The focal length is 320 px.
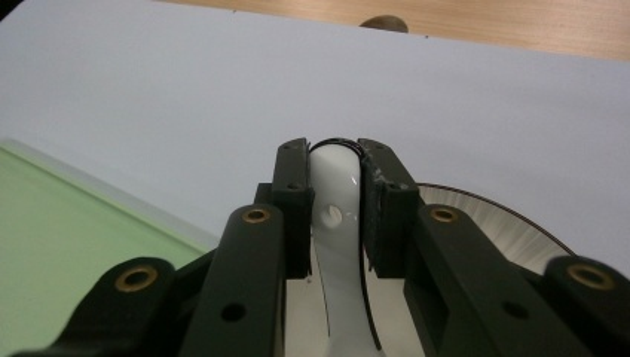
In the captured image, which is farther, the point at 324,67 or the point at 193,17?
the point at 193,17

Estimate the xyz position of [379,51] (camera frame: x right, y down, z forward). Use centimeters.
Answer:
(5.3, -10.3, 26.1)

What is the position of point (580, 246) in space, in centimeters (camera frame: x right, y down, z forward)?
(13.9, 3.5, 16.7)

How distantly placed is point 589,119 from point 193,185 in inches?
10.49

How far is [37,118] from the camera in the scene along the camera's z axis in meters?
0.348

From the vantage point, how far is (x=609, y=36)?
0.240 meters

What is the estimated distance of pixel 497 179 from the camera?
19.2 centimetres

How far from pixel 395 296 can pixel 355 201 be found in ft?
0.316

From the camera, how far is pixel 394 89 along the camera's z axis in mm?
239

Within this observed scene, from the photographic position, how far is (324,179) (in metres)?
0.101

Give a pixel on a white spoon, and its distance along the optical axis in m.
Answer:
(335, 223), 0.101 m

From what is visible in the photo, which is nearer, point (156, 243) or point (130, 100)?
point (156, 243)

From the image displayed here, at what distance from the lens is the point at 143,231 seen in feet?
0.771

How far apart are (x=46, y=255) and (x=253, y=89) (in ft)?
0.686

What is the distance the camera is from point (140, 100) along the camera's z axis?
31.3cm

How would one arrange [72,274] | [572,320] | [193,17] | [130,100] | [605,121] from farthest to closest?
1. [193,17]
2. [130,100]
3. [72,274]
4. [605,121]
5. [572,320]

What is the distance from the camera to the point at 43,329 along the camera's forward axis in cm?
22.1

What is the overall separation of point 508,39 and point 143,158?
0.320 meters
